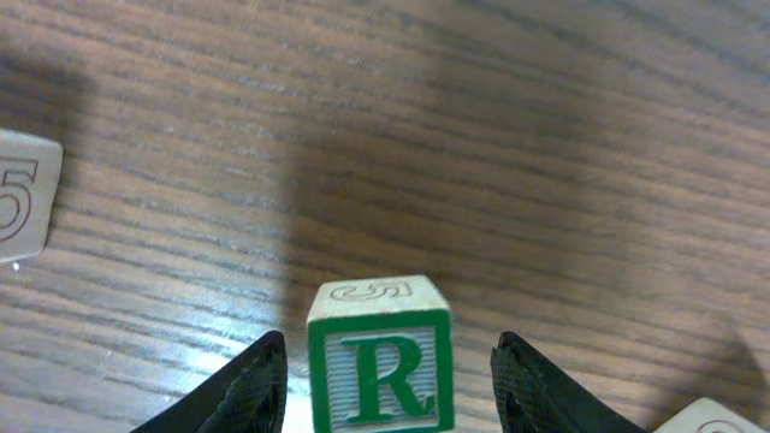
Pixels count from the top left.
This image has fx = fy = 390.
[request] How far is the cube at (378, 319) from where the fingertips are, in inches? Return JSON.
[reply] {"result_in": 0.8}
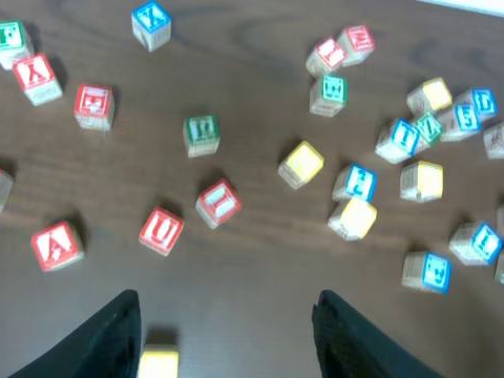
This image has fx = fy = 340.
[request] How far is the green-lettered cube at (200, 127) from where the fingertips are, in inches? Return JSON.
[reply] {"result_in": 10.1}
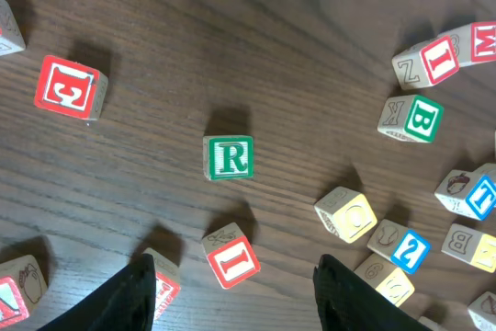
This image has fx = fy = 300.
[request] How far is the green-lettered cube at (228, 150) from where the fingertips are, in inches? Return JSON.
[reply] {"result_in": 4.3}
